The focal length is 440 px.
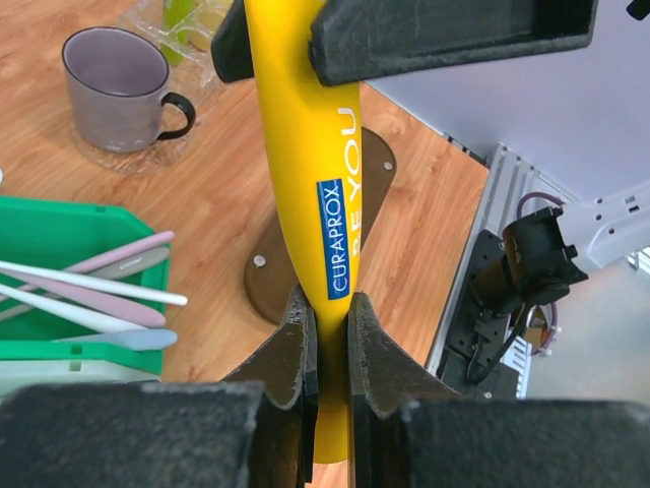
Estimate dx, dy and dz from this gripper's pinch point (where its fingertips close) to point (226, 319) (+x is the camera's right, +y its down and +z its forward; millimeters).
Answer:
(-98, 54, 276)

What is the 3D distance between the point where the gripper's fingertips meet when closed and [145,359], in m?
0.243

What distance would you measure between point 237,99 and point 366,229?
0.783ft

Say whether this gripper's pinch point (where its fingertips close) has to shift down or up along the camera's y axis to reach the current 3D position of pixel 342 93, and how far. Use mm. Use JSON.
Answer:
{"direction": "up", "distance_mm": 56}

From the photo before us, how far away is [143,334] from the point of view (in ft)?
1.088

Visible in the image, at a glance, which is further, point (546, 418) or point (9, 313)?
point (9, 313)

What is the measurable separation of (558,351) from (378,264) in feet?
0.898

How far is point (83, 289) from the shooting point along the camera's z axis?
0.345 metres

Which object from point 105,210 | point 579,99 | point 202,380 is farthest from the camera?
point 579,99

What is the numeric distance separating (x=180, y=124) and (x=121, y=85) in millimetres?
72

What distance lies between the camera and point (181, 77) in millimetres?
491

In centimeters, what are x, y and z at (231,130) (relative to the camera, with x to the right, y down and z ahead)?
(-11.4, -13.8, 54.0)

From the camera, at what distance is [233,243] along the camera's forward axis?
0.467 metres

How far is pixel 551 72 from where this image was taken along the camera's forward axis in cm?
63.4

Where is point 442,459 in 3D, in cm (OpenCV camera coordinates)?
(0.9, 1.6, 3.2)

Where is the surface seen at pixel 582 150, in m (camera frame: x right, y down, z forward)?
(0.418, -0.151, 0.696)

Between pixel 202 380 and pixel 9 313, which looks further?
pixel 202 380

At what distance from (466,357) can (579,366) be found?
0.187 metres

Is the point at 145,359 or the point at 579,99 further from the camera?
the point at 579,99

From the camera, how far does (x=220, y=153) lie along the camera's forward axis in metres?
0.518

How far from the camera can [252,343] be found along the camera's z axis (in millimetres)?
424

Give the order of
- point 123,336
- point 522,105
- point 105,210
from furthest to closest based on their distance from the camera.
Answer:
1. point 522,105
2. point 105,210
3. point 123,336

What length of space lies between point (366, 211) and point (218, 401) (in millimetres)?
498

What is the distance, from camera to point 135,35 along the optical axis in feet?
1.417

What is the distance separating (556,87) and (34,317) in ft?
2.341

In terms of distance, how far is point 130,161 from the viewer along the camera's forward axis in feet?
1.533

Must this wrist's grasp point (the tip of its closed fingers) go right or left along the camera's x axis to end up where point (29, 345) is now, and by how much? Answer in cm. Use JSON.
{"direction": "left", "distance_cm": 19.3}
